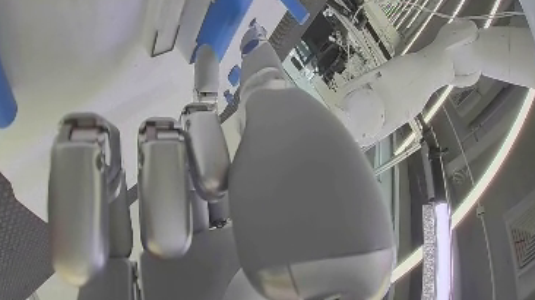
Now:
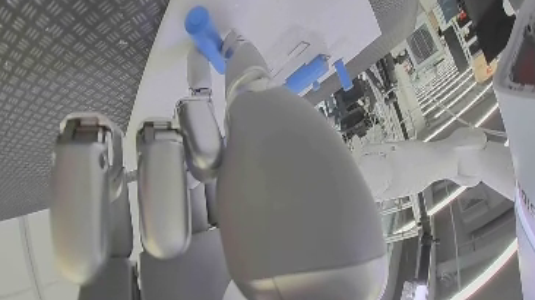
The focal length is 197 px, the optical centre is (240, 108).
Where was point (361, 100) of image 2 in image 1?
[332, 36]
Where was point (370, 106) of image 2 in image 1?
[343, 38]
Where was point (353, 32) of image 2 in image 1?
out of view
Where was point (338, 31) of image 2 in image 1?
out of view
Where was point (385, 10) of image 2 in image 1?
out of view
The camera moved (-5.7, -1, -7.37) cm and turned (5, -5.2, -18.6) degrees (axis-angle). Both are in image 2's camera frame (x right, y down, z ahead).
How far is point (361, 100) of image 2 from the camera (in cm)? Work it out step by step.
Match in image 1: (332, 36)
Lens distortion: too large to triangulate
Depth by eye ≈ 167.3 cm
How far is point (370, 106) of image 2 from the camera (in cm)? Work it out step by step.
Match in image 1: (343, 38)
Lens distortion: too large to triangulate
Depth by eye ≈ 162.0 cm
